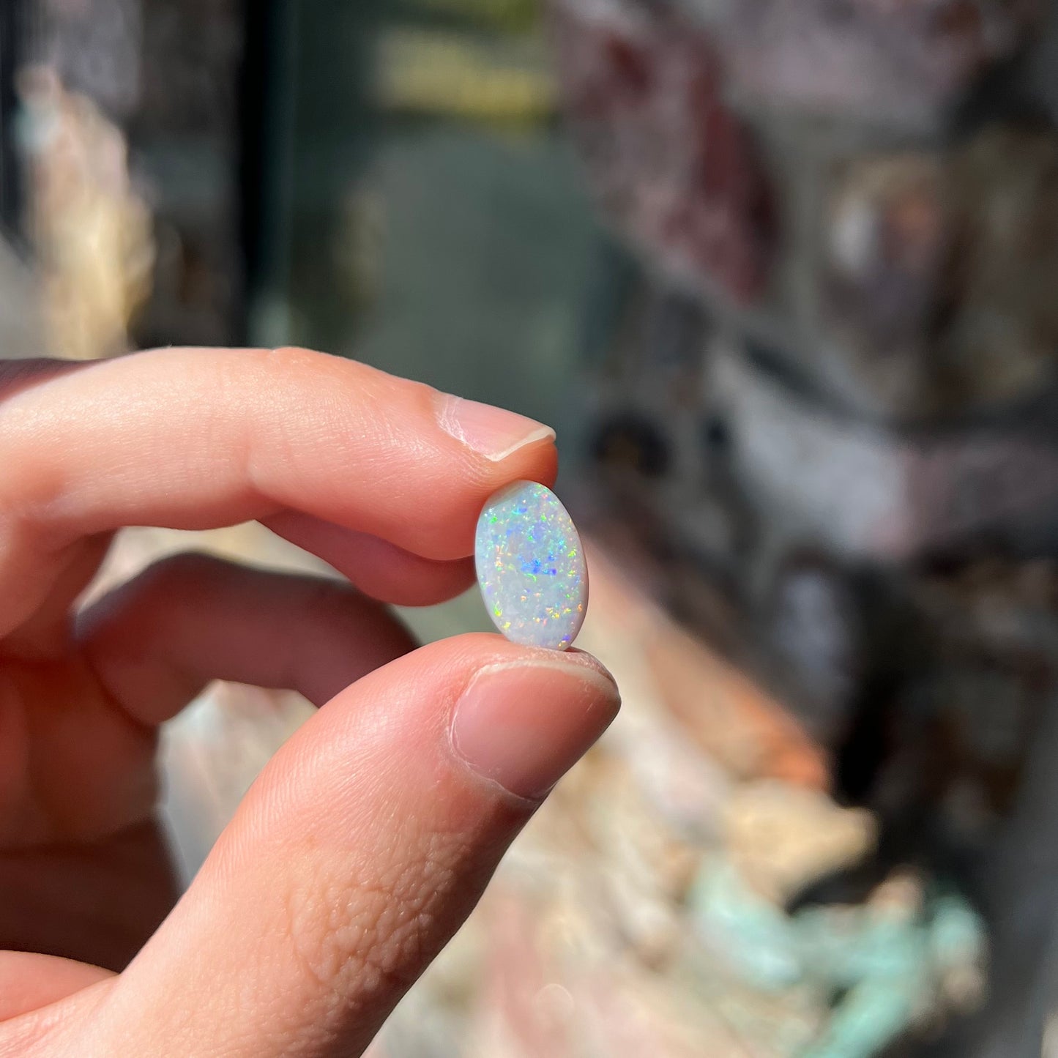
Q: Which one's nearer, point x=53, y=539 or point x=966, y=284?
A: Point x=53, y=539
Q: The opal stone @ x=531, y=566 is how far from the camera (cm)? Round it.
A: ~11 cm
Q: If you measured straight from point x=966, y=284 to the opal stone @ x=531, y=566 with a ruler, what would you get (cm)? Round it.
A: ~8 cm
Q: Is point x=58, y=891 in excess of 20 cm from the lens?
A: No
Q: How far would I have to move to get from point x=58, y=891 to point x=53, y=539 in a straight line (cm)? Round it.
A: ~3 cm
Q: How far is point x=433, y=846 from me, looking through this camera (cm)? Round it.
A: ~10 cm
